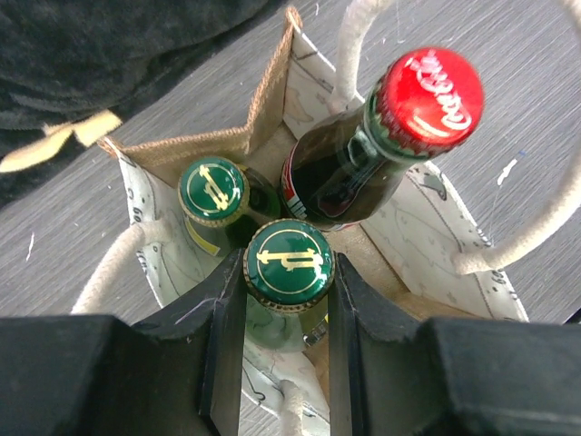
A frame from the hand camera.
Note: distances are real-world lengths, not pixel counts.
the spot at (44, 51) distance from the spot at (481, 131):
375mm
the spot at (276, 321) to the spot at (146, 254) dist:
73mm
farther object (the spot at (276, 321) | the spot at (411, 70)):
the spot at (276, 321)
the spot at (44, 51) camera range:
228mm
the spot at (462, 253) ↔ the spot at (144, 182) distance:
176mm
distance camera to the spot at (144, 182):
183mm
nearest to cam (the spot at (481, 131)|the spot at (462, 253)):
the spot at (462, 253)
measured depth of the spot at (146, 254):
174mm
